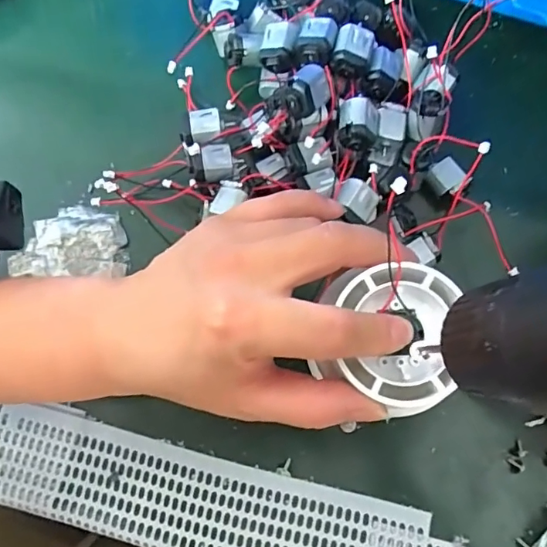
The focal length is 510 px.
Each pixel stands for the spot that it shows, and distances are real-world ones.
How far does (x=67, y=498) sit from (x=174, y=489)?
0.054 meters

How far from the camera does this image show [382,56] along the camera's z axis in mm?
269

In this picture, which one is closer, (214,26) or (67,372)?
(67,372)

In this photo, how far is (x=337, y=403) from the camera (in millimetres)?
188

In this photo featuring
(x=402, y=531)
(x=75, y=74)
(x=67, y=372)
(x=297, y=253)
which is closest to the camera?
(x=297, y=253)

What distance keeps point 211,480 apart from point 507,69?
0.287m

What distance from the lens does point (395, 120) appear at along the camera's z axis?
0.882 feet

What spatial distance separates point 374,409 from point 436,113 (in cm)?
15.6

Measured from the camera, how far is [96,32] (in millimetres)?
327

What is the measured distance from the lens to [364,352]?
18.3 centimetres

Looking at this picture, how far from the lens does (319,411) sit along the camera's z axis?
7.51 inches

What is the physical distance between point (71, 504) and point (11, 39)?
28.4 cm

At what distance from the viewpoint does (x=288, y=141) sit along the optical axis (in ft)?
0.886

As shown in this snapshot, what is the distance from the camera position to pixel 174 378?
0.643 ft

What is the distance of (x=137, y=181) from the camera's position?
0.280 metres

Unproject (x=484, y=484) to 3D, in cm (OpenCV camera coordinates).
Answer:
(10.7, 10.7, 26.0)

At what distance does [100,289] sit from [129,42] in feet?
0.602

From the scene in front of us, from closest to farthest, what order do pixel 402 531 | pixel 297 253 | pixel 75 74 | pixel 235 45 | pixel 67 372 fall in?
pixel 297 253, pixel 67 372, pixel 402 531, pixel 235 45, pixel 75 74

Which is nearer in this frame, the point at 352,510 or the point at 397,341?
the point at 397,341

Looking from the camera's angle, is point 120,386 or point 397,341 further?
point 120,386

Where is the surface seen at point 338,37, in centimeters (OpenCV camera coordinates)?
(3.3, -12.1, 26.2)

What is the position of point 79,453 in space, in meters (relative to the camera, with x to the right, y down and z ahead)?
(-0.101, 0.093, 0.266)

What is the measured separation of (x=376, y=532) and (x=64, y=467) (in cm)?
16.1
